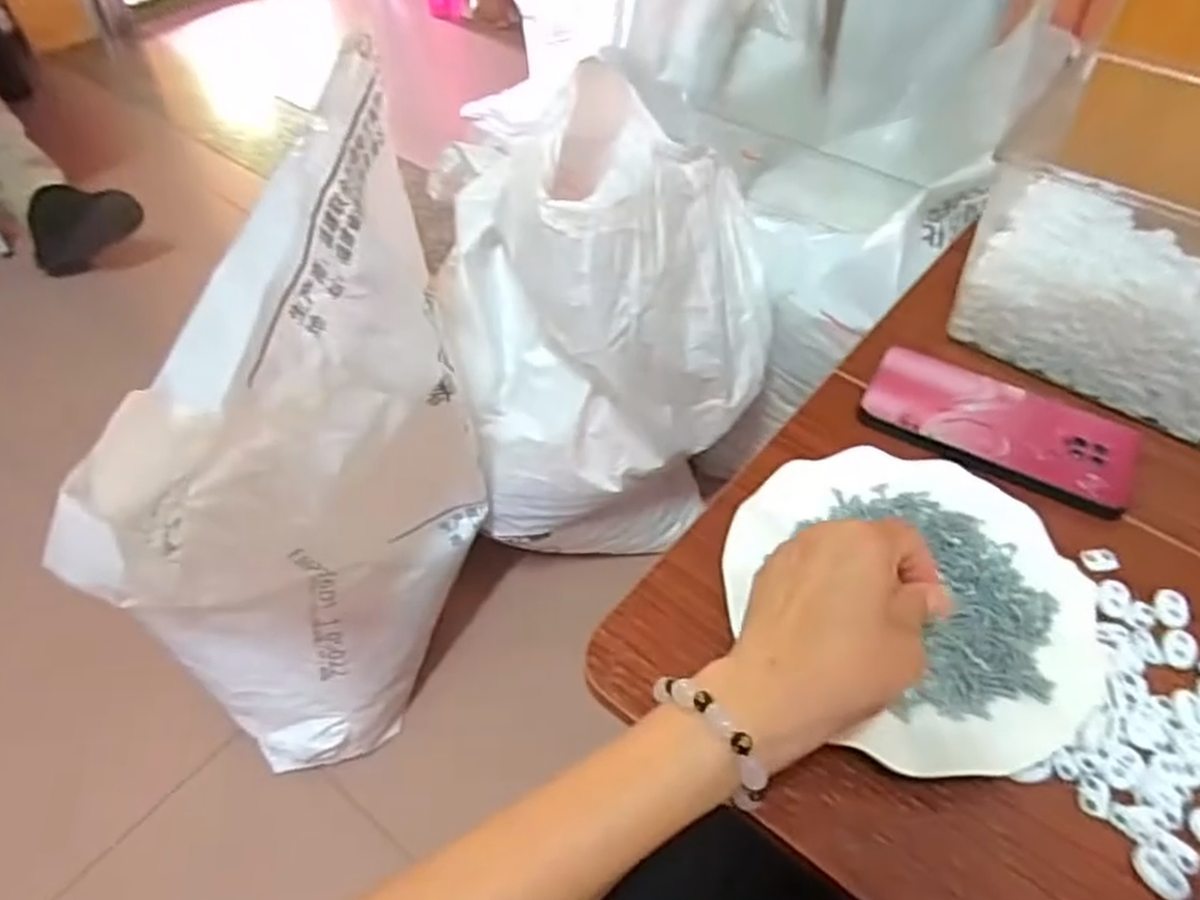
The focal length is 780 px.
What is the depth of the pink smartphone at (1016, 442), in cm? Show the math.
Opposite edges: (872, 377), (1133, 478)
Physical size parallel to the image plane ~ 18.1 cm
Apparent size = sqrt((1133 - 872)**2 + (478 - 377)**2) = 280 px
Distance from the camera = focal length * physical size / apparent size = 780 * 18.1 / 280 = 50.4 cm
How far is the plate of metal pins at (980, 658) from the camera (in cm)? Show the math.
Opposite edges: (727, 610), (1096, 610)
Physical size parallel to the image plane ~ 19.5 cm
Apparent size = 1096 - 727 = 369 px
Distance from the camera = focal length * physical size / apparent size = 780 * 19.5 / 369 = 41.2 cm
